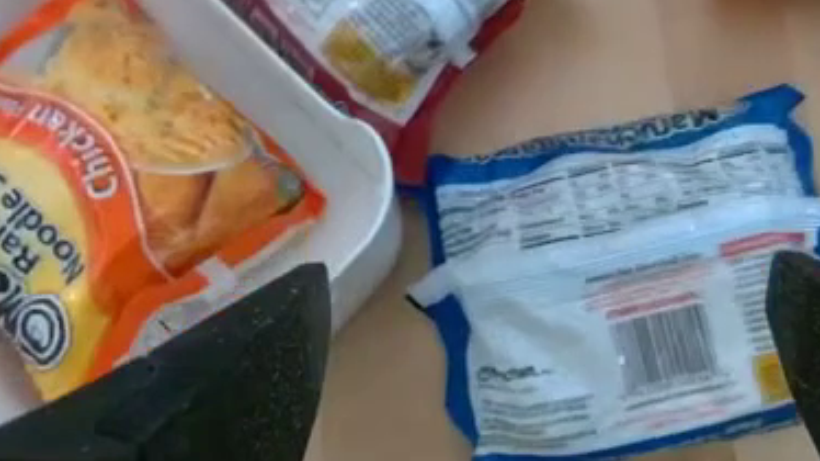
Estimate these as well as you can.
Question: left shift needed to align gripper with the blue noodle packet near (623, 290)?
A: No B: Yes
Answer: A: No

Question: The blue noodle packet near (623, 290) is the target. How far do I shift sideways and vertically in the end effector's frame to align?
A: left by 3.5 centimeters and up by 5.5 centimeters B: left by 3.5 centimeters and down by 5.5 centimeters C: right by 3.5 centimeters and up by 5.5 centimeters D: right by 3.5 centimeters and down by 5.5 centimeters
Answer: D: right by 3.5 centimeters and down by 5.5 centimeters

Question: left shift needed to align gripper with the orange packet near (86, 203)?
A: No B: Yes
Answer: B: Yes

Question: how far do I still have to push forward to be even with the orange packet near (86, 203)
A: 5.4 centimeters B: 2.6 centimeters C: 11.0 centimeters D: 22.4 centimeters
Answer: C: 11.0 centimeters

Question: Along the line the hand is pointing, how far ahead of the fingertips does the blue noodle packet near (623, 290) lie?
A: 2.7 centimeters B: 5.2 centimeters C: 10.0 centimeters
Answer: C: 10.0 centimeters

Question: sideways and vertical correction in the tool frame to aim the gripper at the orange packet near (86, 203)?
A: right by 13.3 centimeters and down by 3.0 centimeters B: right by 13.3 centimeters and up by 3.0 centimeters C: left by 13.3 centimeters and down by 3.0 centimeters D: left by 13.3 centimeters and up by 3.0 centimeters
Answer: C: left by 13.3 centimeters and down by 3.0 centimeters

